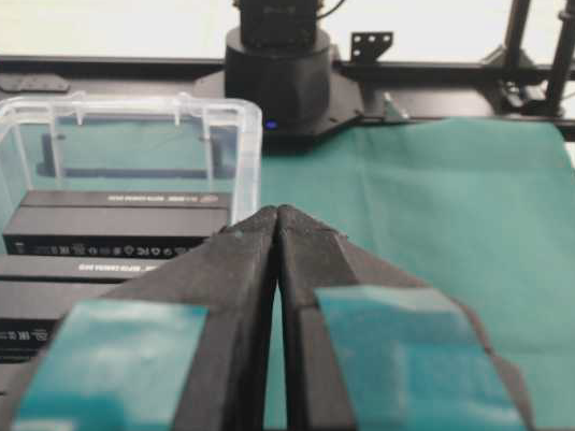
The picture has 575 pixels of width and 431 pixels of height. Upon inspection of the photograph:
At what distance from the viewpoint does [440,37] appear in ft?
7.586

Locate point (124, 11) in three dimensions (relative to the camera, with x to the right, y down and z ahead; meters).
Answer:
(-0.574, -0.718, 2.373)

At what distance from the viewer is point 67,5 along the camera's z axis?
239.7cm

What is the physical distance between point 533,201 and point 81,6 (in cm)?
210.4

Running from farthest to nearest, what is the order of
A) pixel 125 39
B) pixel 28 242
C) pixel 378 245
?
pixel 125 39, pixel 378 245, pixel 28 242

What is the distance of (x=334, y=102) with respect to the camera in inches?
30.17

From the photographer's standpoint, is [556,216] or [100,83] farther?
[100,83]

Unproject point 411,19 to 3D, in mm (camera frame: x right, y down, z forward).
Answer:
(444, -702, 2453)

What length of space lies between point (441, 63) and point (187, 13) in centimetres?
171.7

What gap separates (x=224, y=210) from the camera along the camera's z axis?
18.67 inches

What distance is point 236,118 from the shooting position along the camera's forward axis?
1.650 feet

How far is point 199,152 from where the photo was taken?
523 millimetres

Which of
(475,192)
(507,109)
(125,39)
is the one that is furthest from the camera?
(125,39)

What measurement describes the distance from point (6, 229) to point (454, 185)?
1.420 feet

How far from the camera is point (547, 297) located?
0.102 meters

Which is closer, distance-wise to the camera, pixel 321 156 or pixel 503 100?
pixel 321 156

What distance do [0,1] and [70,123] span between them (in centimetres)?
221.3

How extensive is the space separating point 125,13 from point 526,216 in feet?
6.595

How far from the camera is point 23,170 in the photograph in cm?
48.9

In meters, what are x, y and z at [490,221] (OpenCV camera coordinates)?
(0.189, 0.006, 0.643)

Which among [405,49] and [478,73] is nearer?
[478,73]

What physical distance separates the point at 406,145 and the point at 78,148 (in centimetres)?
36.1

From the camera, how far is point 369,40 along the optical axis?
0.833 meters
